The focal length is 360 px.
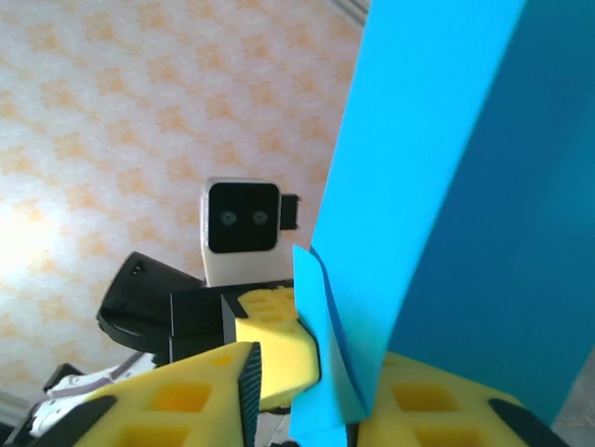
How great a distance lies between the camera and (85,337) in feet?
2.29

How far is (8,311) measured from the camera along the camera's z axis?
25.97 inches

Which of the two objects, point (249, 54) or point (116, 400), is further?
point (249, 54)

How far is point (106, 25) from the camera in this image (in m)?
0.65

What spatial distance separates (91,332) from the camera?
702 millimetres

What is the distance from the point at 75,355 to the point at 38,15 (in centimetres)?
62.2

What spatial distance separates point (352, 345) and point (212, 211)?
0.468 feet

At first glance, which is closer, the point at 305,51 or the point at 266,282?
the point at 266,282

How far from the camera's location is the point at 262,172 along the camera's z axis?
753mm

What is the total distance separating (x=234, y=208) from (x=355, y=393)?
0.15 metres

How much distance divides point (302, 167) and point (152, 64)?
1.145ft

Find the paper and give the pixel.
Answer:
(443, 185)

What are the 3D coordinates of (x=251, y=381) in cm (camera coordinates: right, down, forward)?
(-1.1, 3.5, 8.0)

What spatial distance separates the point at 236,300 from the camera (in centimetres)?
17.5

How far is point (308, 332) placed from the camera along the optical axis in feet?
0.46

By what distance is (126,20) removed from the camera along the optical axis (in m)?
0.66

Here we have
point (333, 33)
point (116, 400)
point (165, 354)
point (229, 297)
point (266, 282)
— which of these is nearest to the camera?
point (116, 400)

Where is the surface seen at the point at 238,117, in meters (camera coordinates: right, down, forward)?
(-0.126, -0.206, 0.730)
